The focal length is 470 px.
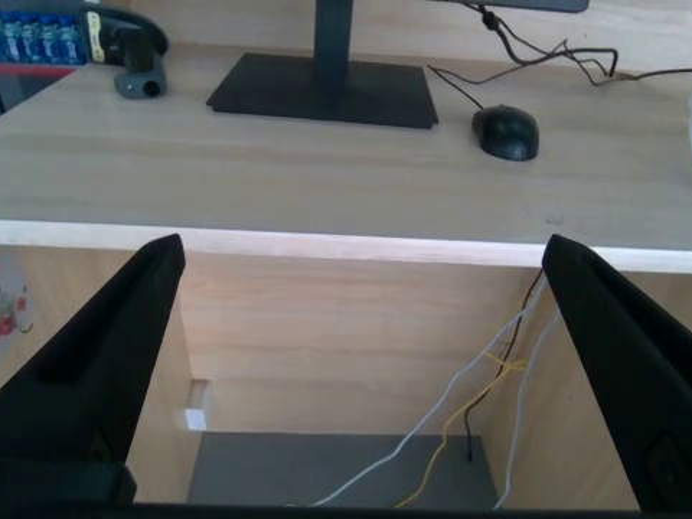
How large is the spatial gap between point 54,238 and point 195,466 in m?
0.987

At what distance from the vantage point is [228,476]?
1.078m

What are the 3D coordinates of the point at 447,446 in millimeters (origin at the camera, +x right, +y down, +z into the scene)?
(247, 460, 1153)

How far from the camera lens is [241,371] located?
40.89 inches

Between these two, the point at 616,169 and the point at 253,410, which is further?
the point at 253,410

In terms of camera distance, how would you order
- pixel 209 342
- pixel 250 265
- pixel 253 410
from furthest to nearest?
pixel 253 410 > pixel 209 342 > pixel 250 265

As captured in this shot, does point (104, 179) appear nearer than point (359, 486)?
Yes

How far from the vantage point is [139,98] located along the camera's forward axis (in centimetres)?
46.1

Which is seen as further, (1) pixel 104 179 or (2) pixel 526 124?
(2) pixel 526 124

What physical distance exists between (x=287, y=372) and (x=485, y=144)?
0.761m

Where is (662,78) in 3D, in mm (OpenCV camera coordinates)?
(463, -265, 707)

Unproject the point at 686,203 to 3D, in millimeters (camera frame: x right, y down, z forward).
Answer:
(260, -42, 366)

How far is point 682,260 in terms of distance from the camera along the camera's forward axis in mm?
296

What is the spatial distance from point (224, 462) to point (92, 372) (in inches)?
45.05

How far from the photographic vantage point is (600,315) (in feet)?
0.347

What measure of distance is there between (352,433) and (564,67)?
0.915 m

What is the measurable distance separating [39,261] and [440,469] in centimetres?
98.9

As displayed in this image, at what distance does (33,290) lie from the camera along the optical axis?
43.3 centimetres

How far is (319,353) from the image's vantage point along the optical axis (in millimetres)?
1018

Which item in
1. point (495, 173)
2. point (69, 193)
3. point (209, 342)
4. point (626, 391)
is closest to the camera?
point (626, 391)

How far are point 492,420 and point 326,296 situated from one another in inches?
20.79

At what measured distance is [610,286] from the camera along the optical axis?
0.110 m

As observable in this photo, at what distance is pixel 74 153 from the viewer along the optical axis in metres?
0.341
